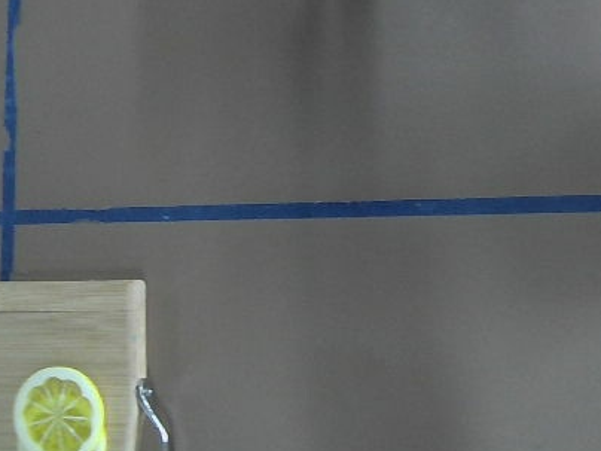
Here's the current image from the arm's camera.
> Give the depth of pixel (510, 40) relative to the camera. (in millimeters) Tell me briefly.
404 mm from the camera.
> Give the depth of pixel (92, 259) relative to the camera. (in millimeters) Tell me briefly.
461 mm from the camera.
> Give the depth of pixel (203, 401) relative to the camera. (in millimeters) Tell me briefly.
441 mm from the camera.
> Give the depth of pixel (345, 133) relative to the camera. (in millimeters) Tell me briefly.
425 mm from the camera.
